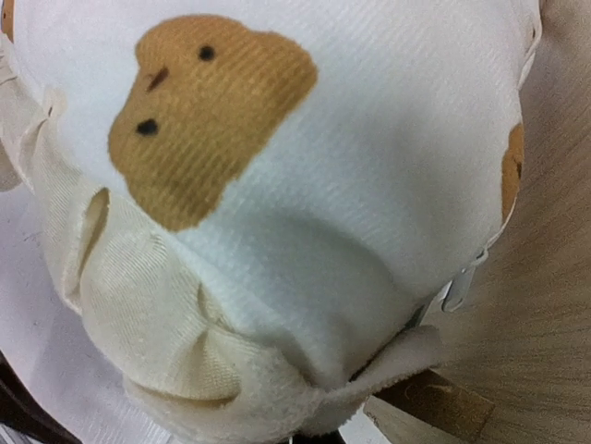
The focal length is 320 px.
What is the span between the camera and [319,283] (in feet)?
0.177

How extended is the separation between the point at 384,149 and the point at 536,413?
66mm

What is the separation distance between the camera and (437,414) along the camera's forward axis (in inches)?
2.44

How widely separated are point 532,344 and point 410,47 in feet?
0.253

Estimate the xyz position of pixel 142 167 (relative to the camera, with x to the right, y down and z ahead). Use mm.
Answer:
(-23, -9, 47)

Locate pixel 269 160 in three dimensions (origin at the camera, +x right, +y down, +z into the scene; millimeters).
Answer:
(-3, -10, 49)

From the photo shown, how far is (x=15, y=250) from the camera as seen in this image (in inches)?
8.35

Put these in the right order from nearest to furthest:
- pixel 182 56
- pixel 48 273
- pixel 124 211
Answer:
1. pixel 182 56
2. pixel 124 211
3. pixel 48 273

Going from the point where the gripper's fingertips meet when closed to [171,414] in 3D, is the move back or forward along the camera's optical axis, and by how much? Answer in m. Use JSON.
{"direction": "back", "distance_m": 0.039}

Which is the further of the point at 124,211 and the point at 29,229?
the point at 29,229

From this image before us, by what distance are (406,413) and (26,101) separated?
171 mm

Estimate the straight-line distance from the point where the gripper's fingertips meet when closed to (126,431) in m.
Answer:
0.156

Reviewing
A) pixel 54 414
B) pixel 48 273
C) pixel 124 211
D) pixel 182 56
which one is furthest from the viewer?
pixel 48 273

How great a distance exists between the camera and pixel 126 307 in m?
0.062

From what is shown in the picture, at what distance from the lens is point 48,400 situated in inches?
6.57

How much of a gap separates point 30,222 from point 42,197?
214 millimetres

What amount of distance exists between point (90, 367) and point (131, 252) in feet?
0.601

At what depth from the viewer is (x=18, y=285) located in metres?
0.200

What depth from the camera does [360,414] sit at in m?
0.165

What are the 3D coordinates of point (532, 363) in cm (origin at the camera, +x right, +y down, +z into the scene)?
(6.0, 3.5, 5.7)

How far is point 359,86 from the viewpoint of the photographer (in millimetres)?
49

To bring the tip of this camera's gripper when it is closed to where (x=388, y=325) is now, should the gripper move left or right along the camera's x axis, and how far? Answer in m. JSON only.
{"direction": "right", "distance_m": 0.020}

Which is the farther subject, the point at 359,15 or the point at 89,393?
the point at 89,393

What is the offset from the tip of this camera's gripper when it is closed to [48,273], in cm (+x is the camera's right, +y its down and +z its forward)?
(-19.6, -1.0, 11.0)

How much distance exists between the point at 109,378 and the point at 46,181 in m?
0.162

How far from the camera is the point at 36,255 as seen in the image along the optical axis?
20.9 cm
